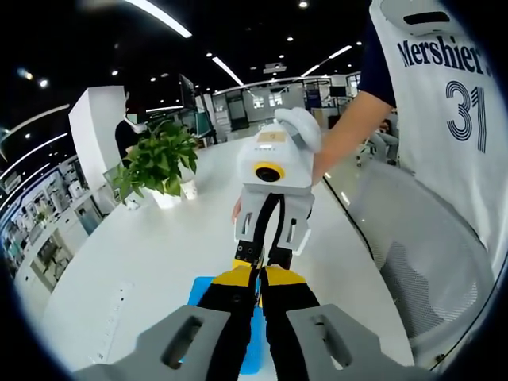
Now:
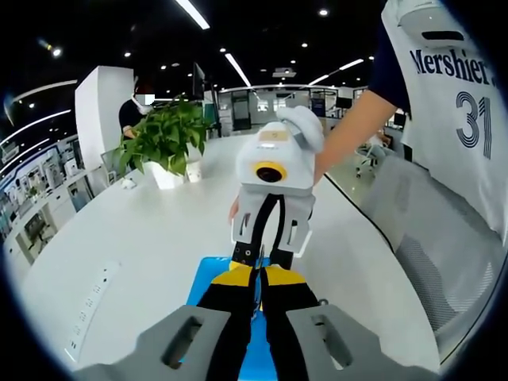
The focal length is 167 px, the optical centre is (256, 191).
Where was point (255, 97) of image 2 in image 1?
[249, 95]
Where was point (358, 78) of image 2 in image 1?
[349, 65]
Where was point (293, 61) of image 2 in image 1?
[281, 56]
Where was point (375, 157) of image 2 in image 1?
[373, 144]
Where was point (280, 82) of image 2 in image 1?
[272, 77]
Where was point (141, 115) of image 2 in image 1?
[136, 134]
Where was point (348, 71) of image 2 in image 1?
[338, 58]
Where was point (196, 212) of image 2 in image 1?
[193, 231]
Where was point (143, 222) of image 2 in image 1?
[148, 244]
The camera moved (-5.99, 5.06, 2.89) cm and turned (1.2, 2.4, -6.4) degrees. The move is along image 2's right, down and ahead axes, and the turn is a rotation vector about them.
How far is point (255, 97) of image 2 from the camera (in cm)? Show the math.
Same point in image 1: (249, 95)
Lens distortion: too large to triangulate
Depth: about 494.3 cm
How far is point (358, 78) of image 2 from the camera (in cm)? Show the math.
Same point in image 1: (349, 65)
Lens distortion: too large to triangulate
Depth: about 386.6 cm
